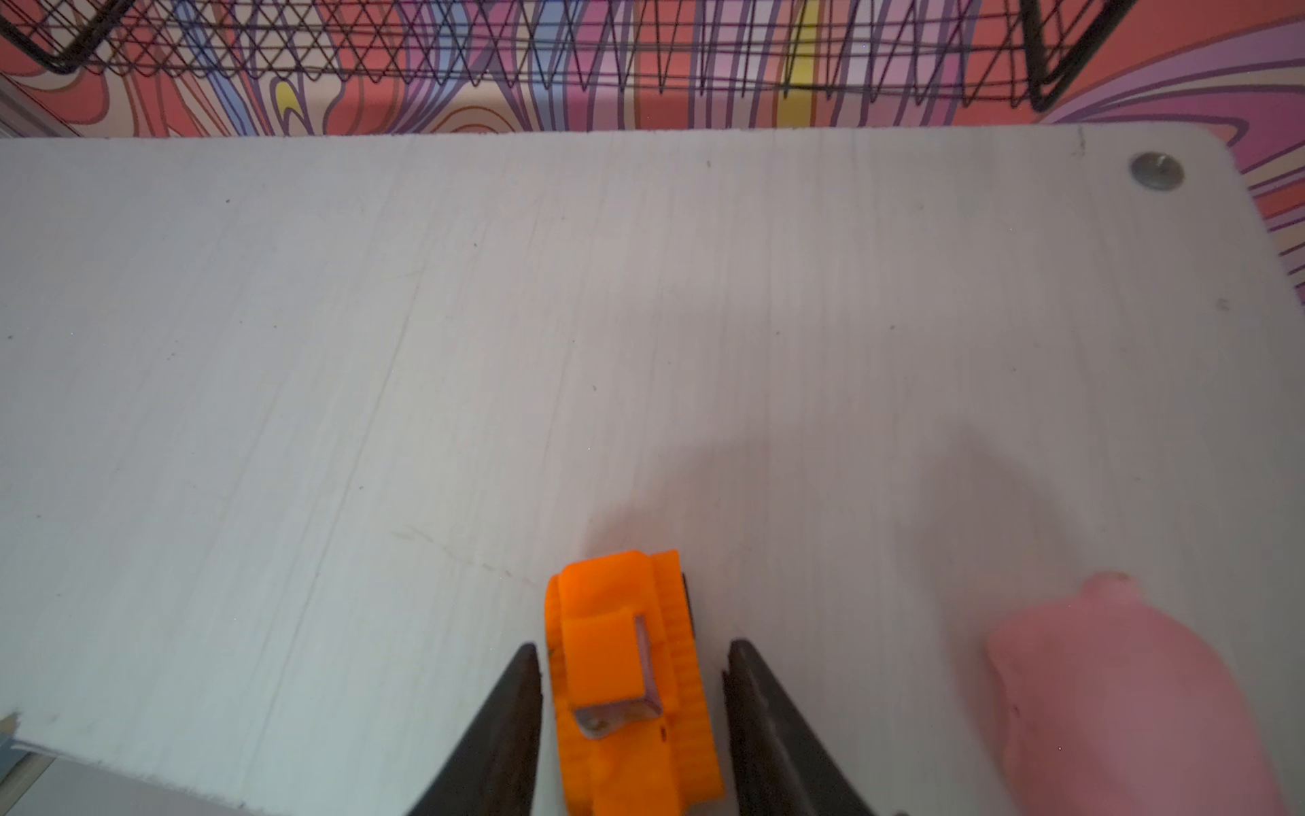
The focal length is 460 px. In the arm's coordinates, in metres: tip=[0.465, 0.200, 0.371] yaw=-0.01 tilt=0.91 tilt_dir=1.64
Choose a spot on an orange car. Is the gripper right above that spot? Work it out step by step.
Orange car: pixel (629, 678)
Going straight down, the gripper lands at: (632, 667)
Error right in the image ≈ 0.002 m
Error up in the image ≈ 0.000 m
Image right, in the arm's axes = (cos(yaw), sin(yaw)) = (cos(-0.01), sin(-0.01)) = (1.000, -0.010)
Image up, in the arm's axes = (-sin(yaw), cos(yaw)) = (0.010, 1.000)
Move = error right * image right + error up * image up = 0.002 * (1.000, -0.010) + 0.000 * (0.010, 1.000) = (0.002, 0.000) m
Target = tip + move = (0.465, 0.200) + (0.002, 0.000) = (0.467, 0.200) m
Distance to move = sqrt(0.002^2 + 0.000^2) = 0.002 m
Lined up (within 0.02 m)? 0.002 < 0.02, so yes
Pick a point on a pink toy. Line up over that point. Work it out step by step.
Pink toy: pixel (1131, 693)
Going straight down, the gripper lands at: (632, 667)
Error right in the image ≈ 0.078 m
Error up in the image ≈ -0.001 m
Image right, in the arm's axes = (cos(yaw), sin(yaw)) = (cos(-0.01), sin(-0.01)) = (1.000, -0.010)
Image up, in the arm's axes = (-sin(yaw), cos(yaw)) = (0.010, 1.000)
Move = error right * image right + error up * image up = 0.078 * (1.000, -0.010) + (-0.001) * (0.010, 1.000) = (0.078, -0.002) m
Target = tip + move = (0.465, 0.200) + (0.078, -0.002) = (0.543, 0.198) m
Distance to move = sqrt(0.078^2 + (-0.002)^2) = 0.078 m
Lined up to begin with (within 0.02 m)? 0.078 >= 0.02, so no
